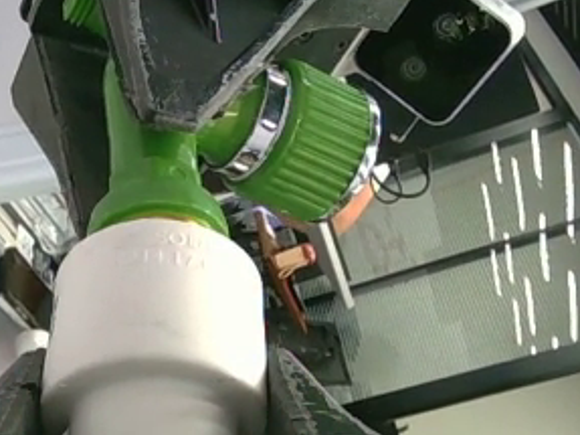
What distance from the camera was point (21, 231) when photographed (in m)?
1.046

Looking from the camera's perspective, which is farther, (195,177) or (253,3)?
(253,3)

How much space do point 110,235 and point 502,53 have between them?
18.3 cm

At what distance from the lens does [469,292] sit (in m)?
4.591

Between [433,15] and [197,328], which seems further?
[433,15]

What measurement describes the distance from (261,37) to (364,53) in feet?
0.351

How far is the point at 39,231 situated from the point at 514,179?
4.017m

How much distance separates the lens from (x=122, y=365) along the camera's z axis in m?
0.113

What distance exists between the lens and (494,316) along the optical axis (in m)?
4.532

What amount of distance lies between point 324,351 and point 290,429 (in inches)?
162.65

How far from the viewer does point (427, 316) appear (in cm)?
457.4

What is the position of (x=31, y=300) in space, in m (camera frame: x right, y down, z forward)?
(-0.323, 0.103, 0.954)

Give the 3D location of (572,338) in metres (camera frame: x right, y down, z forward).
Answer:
(1.476, 0.647, 4.426)

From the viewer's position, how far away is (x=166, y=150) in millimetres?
161

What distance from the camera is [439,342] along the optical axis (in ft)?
14.822

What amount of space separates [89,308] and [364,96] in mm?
109

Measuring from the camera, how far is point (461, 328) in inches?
178.29

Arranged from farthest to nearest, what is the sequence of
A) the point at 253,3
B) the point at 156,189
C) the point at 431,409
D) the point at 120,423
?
the point at 431,409 > the point at 253,3 > the point at 156,189 > the point at 120,423

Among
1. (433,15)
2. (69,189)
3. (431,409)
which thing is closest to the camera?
(69,189)

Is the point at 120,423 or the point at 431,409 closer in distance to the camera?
the point at 120,423

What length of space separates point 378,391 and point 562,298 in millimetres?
1102

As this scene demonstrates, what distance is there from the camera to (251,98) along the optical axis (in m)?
0.189

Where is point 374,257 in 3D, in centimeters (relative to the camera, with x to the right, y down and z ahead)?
(47.6, 23.8, 472.0)
